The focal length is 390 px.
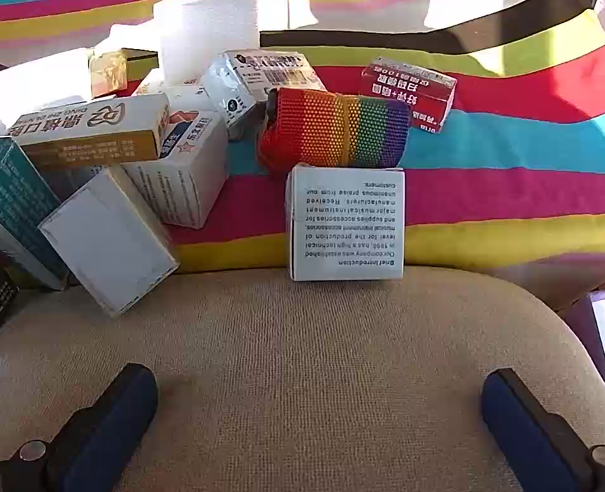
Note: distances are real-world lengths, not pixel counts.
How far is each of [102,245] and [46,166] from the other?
0.187ft

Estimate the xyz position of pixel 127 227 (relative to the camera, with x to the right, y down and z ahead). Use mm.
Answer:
(-60, -7, 124)

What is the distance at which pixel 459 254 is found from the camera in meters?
0.187

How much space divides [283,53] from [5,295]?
0.188m

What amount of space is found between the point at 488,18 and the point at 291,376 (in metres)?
0.399

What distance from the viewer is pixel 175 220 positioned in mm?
171

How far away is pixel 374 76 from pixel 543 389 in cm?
19.7

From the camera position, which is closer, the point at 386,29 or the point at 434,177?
the point at 434,177

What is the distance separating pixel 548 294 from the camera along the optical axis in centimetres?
21.3

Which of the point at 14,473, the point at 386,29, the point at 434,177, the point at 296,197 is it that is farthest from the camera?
the point at 386,29

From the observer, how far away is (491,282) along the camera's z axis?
17.0 cm

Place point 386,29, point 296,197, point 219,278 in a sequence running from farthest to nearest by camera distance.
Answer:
point 386,29 > point 219,278 > point 296,197

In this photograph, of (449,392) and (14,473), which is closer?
(14,473)

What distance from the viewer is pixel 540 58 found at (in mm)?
296

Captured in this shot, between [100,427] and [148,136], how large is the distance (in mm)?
107

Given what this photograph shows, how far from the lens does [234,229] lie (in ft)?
0.577

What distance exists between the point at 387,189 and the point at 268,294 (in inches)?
2.29

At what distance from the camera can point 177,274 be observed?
0.165 m

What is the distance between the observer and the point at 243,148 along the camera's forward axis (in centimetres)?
20.7

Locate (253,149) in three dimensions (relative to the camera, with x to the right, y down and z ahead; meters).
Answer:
(-0.027, -0.052, 0.207)

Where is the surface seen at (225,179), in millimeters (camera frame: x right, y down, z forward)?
(-39, -33, 192)

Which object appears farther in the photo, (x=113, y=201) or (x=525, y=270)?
(x=525, y=270)

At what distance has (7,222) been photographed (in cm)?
11.7
